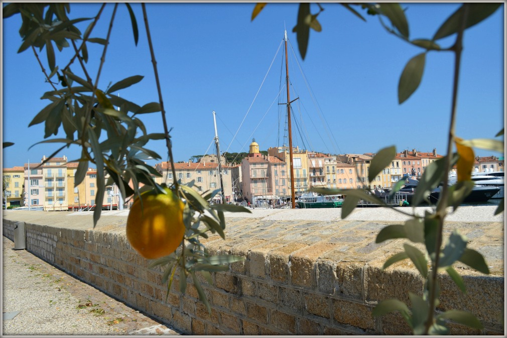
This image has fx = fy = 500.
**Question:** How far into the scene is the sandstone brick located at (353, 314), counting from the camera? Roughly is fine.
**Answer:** The sandstone brick located at (353, 314) sits about 242 cm away.

